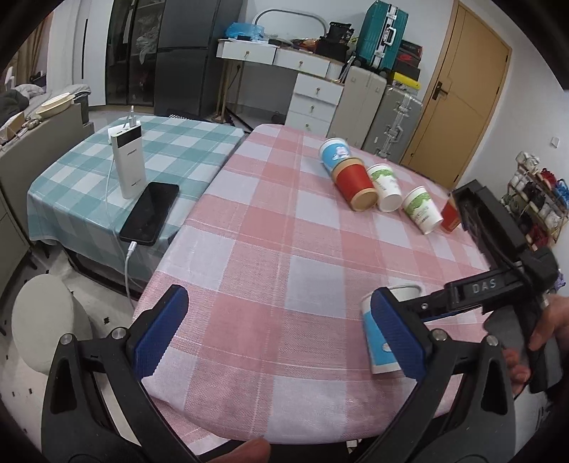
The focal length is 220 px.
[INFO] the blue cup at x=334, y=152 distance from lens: 45.3 cm.
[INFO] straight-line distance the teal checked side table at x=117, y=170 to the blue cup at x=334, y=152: 48.2 cm.
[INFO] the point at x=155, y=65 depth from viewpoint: 152.5 cm.
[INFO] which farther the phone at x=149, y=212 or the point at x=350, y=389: The phone at x=149, y=212.
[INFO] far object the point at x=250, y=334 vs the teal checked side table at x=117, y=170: The teal checked side table at x=117, y=170.
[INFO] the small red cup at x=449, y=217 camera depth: 41.8 cm.
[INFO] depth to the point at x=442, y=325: 24.3 cm.
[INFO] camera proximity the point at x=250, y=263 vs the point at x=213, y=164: The point at x=250, y=263.
